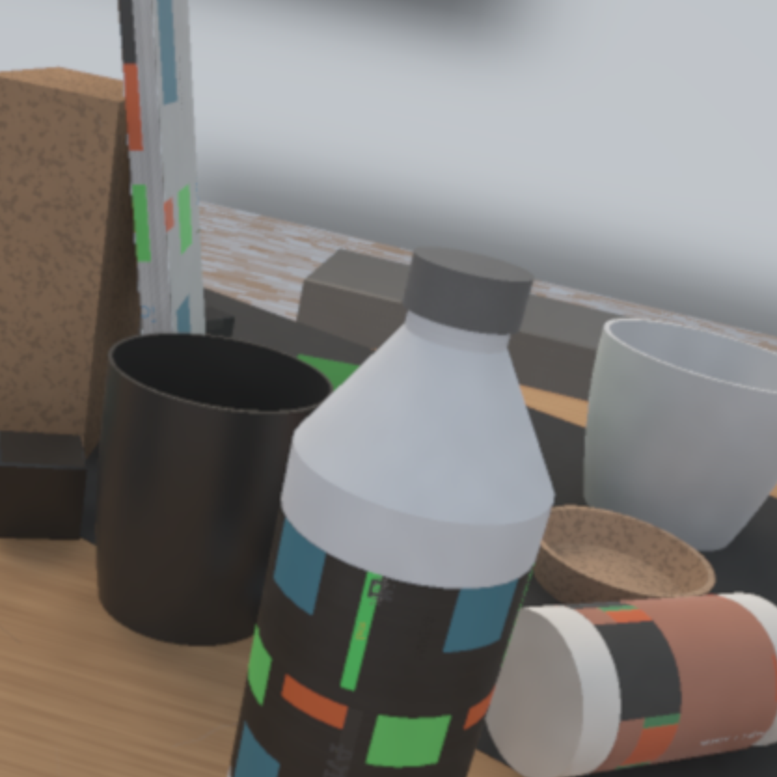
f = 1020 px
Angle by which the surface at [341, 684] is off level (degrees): 90
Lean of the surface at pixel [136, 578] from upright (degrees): 6
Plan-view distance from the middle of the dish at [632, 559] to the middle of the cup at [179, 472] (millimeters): 212
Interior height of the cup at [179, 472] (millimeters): 96
